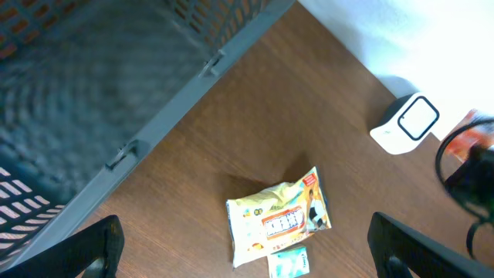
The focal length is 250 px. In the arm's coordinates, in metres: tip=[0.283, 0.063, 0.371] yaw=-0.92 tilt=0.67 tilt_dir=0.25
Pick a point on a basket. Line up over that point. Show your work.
Basket: at (112, 62)
Spot straight below the gripper: (184, 188)
Error right in the image ≈ -0.132 m
Error up in the image ≈ 0.214 m
Image right, in the arm's axes = (cos(yaw), sin(yaw)) = (cos(-0.92), sin(-0.92)) = (0.606, -0.796)
Image up, in the arm's axes = (-sin(yaw), cos(yaw)) = (0.796, 0.606)
Move = error right × image right + error up × image up = -0.132 × (0.606, -0.796) + 0.214 × (0.796, 0.606) = (0.090, 0.235) m
Goal = tip + move = (0.283, 0.063) + (0.090, 0.235) = (0.373, 0.298) m
Length of the move = √(0.090² + 0.235²) = 0.252 m
Lined up already (within 0.02 m)? 0.252 ≥ 0.02, so no
